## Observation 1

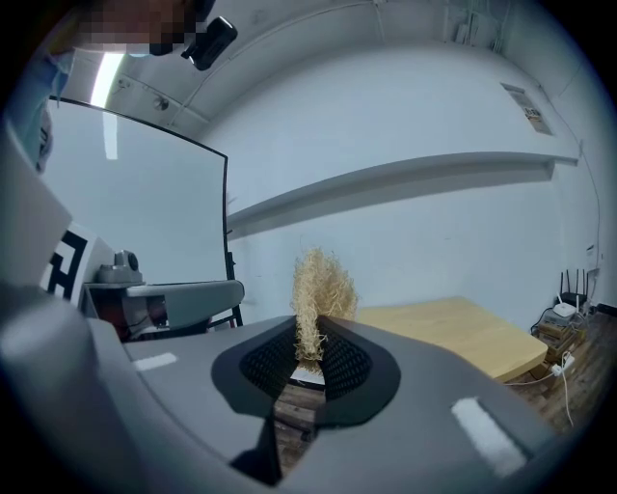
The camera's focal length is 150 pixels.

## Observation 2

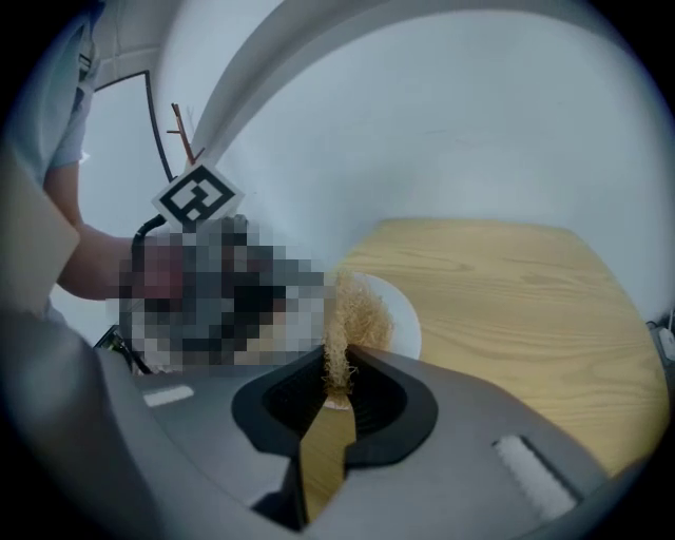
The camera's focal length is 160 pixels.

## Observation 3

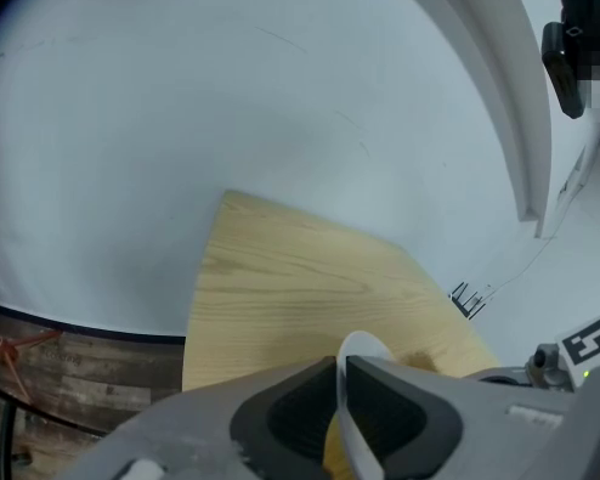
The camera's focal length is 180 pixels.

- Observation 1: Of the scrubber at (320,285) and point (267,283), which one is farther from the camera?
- Of the pair point (267,283) and the scrubber at (320,285), the one farther out is point (267,283).
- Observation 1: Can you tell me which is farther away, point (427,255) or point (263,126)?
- Comparing how far point (427,255) and point (263,126) are from the camera, the farther is point (263,126).
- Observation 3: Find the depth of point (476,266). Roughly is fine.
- The distance between the lens and point (476,266) is 0.83 meters.
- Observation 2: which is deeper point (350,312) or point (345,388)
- Of point (350,312) and point (345,388), the one sitting further away is point (350,312).
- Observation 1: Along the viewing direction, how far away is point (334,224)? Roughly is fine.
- The image puts point (334,224) at a depth of 0.84 meters.
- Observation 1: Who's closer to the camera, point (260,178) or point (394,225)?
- Weighing point (260,178) against point (394,225) for camera distance, the nearer is point (394,225).
